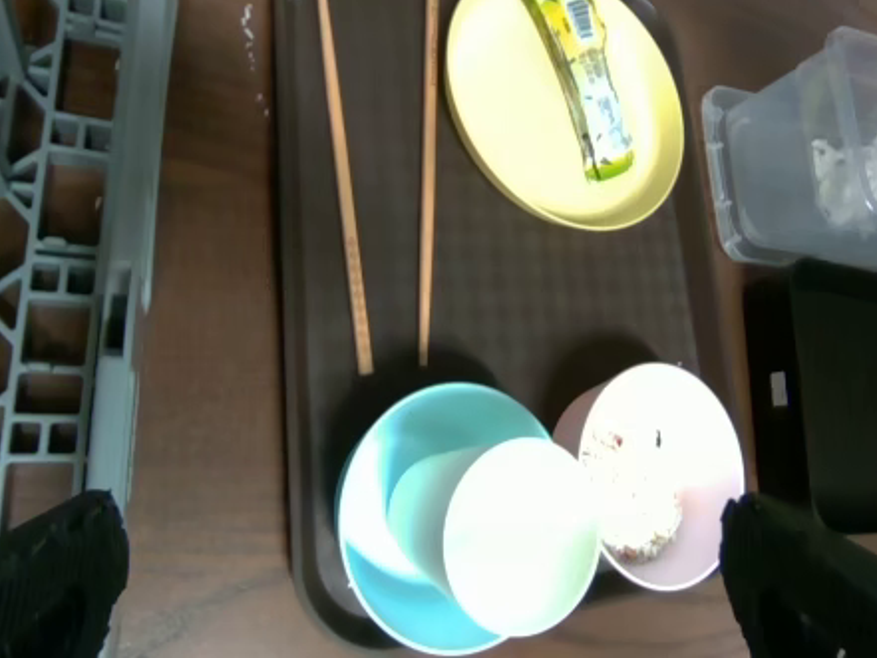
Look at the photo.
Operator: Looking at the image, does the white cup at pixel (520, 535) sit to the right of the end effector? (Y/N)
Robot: Y.
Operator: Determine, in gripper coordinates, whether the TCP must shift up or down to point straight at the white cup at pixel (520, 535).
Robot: You'd move down.
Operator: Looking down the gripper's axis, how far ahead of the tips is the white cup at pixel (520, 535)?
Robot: 12.2 cm ahead.
